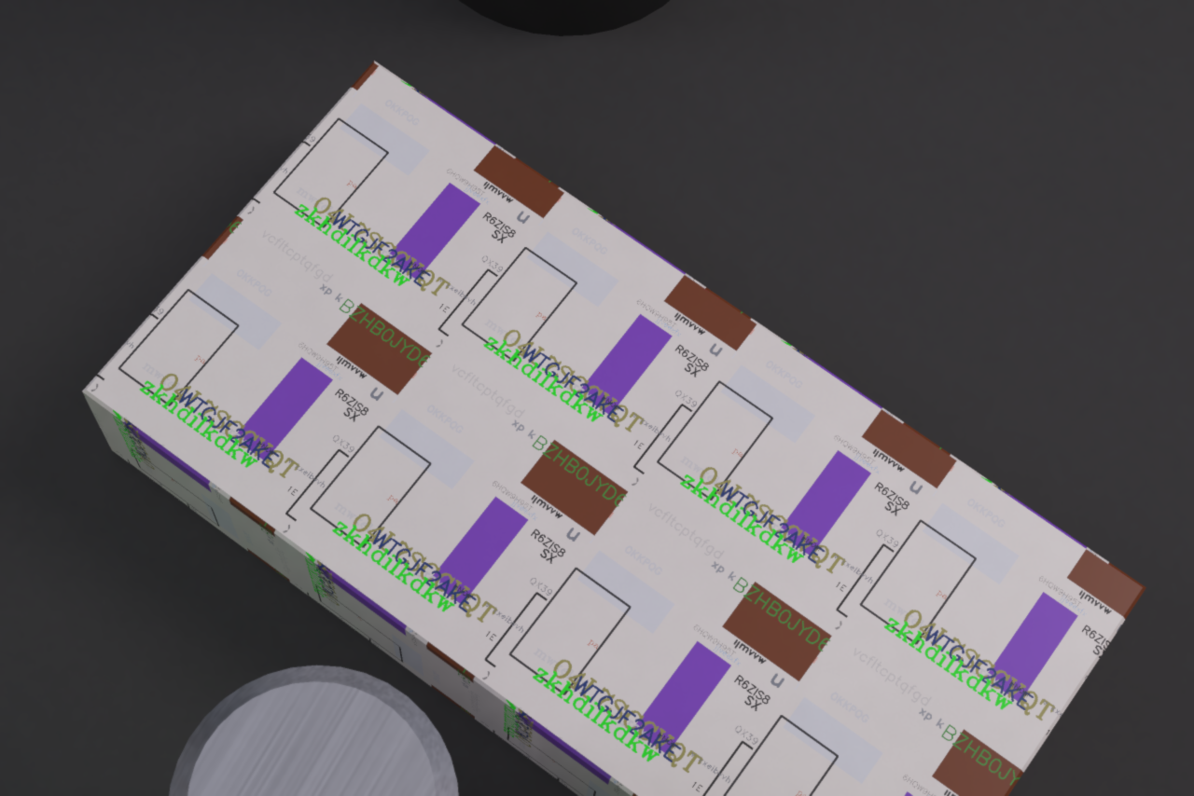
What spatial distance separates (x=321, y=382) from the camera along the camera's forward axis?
52.4 centimetres

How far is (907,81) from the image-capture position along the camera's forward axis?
0.609m

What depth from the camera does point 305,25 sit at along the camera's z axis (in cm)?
60.7

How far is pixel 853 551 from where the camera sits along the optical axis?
1.690ft

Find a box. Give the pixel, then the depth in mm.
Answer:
[594,487], 518 mm

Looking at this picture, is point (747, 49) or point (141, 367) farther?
point (747, 49)

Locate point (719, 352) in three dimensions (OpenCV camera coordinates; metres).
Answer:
(0.029, -0.011, 0.531)

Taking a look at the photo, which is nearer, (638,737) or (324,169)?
(638,737)

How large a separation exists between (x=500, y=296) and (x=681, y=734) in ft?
0.375

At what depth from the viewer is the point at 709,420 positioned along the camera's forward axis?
1.721 feet

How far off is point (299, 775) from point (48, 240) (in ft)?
0.752

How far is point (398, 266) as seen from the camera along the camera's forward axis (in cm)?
53.5

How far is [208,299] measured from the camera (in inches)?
20.86

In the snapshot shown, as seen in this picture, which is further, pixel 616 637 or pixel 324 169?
pixel 324 169

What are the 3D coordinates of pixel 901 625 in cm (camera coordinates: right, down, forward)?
(7.0, 5.2, 50.9)

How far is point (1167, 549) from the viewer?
565 millimetres

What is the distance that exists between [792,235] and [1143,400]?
0.102 meters

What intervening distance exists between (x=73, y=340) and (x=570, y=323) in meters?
0.135
